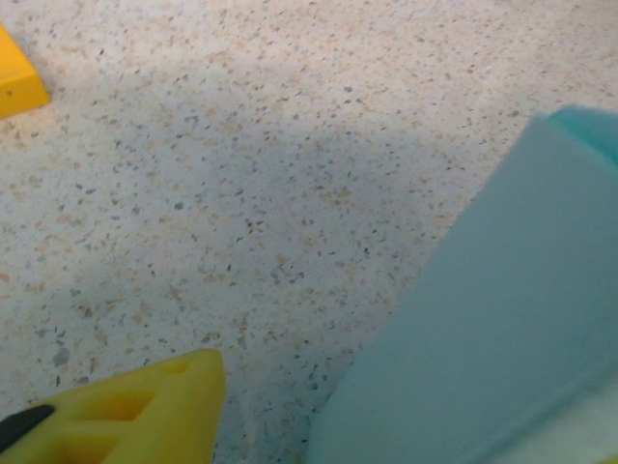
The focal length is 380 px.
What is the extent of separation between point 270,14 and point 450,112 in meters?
0.12

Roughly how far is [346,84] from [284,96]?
37mm

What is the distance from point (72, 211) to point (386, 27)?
206 mm

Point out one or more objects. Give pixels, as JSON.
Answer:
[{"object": "card", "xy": [512, 319]}]

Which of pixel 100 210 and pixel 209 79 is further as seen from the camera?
pixel 209 79

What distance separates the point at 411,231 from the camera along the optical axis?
0.551 feet

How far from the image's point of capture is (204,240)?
0.465ft

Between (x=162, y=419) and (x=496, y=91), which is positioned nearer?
(x=162, y=419)

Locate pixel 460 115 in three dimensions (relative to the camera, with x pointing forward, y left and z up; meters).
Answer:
(0.213, -0.086, 0.066)

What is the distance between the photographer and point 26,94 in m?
0.14

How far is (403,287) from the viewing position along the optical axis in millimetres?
154

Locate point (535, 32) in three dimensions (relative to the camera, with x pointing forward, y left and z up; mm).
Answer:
(281, -171, 150)

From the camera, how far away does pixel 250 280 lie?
13.9cm

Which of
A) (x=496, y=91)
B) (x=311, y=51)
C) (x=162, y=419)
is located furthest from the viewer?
(x=496, y=91)

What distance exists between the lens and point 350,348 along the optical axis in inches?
5.41

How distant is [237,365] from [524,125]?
21.4 centimetres

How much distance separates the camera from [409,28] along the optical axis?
240mm

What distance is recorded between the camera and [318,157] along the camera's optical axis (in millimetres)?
173
